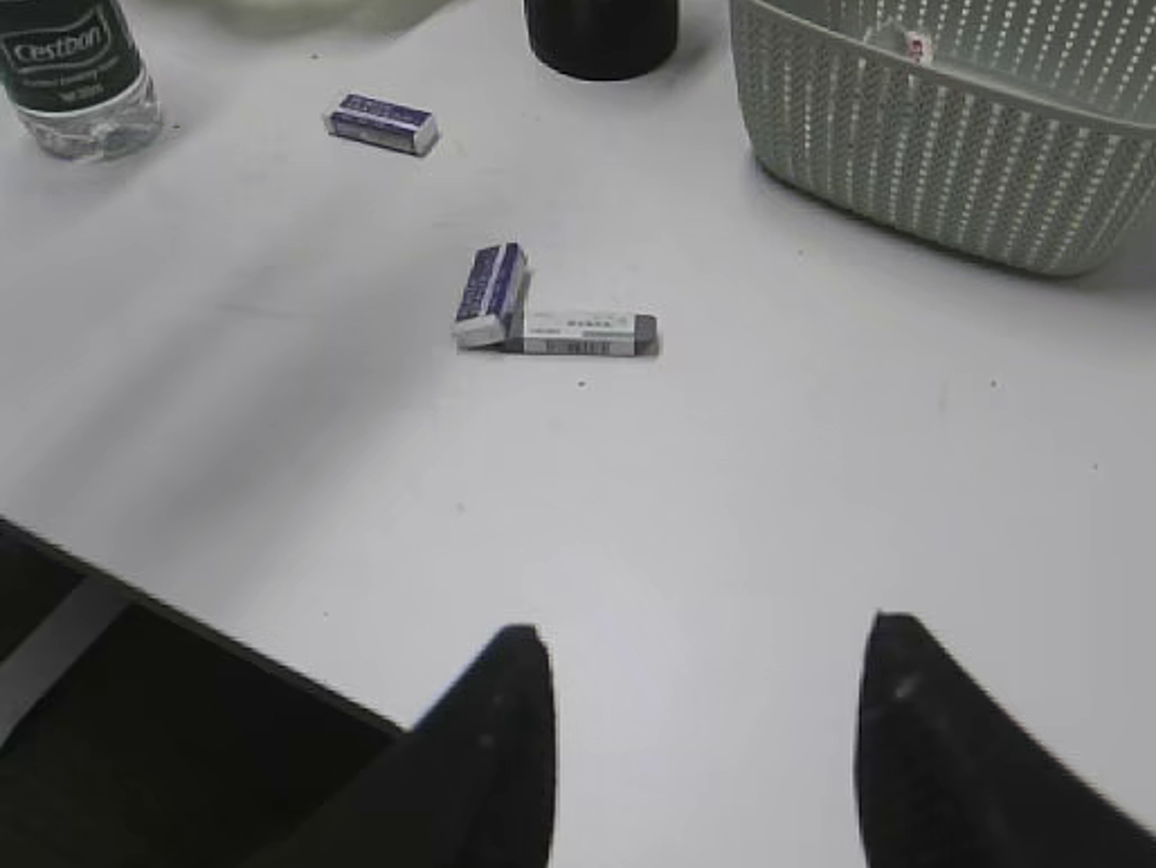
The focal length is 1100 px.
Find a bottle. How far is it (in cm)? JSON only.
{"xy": [597, 28], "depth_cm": 53.0}
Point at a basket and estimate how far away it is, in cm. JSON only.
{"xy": [1022, 147], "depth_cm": 41.8}
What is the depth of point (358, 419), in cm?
42.0
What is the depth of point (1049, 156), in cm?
41.7
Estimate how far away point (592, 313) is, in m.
0.45
